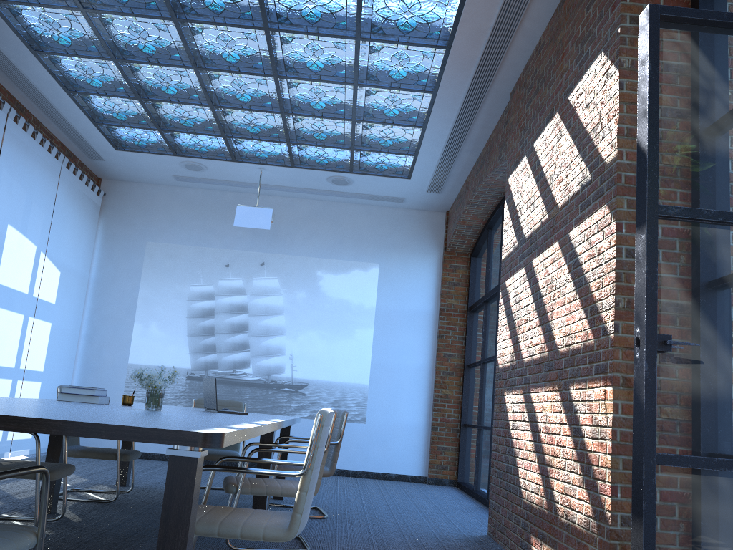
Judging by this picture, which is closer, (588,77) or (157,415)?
(157,415)

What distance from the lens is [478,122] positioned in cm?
664

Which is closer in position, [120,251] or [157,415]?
[157,415]

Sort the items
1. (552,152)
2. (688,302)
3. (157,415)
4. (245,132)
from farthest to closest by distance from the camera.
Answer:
1. (245,132)
2. (552,152)
3. (157,415)
4. (688,302)

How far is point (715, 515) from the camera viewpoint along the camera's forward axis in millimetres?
2028

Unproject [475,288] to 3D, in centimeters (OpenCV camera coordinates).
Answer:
(159, -17, 926)

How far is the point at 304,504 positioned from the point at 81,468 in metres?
5.59

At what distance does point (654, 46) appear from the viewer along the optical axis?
2.26 m

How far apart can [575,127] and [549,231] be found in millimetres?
719

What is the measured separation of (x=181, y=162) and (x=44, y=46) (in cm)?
269

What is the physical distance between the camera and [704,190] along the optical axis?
2215mm

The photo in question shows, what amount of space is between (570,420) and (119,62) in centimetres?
524

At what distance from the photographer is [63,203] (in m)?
8.18

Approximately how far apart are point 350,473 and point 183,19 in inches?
242

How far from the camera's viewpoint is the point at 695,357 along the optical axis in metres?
2.11

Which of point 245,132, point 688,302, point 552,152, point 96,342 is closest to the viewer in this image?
point 688,302

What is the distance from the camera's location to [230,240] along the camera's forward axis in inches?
371

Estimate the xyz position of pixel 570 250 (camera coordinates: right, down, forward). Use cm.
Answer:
(126, -31, 394)

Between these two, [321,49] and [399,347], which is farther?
[399,347]

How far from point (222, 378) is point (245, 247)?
1.95 m

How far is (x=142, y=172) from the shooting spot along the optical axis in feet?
29.7

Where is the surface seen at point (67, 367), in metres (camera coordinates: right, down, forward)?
(-4.13, 0.92, 8.76)

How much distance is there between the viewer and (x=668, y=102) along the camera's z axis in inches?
89.2
